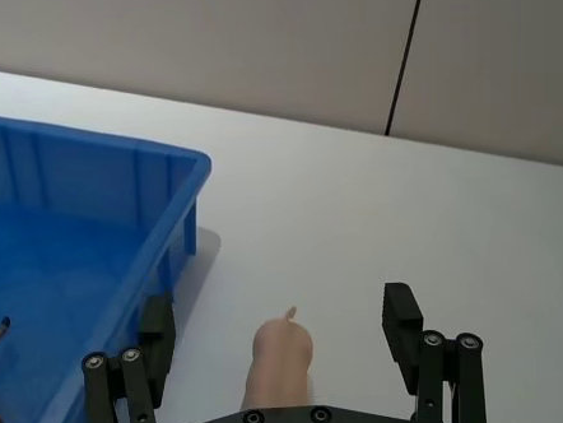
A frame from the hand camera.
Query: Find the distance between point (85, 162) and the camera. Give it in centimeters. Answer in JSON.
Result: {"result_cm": 33.9}
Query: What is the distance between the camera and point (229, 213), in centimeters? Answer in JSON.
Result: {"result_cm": 40.4}
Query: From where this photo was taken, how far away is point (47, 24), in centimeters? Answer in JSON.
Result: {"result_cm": 53.6}
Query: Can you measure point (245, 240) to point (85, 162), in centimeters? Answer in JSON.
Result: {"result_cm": 12.7}
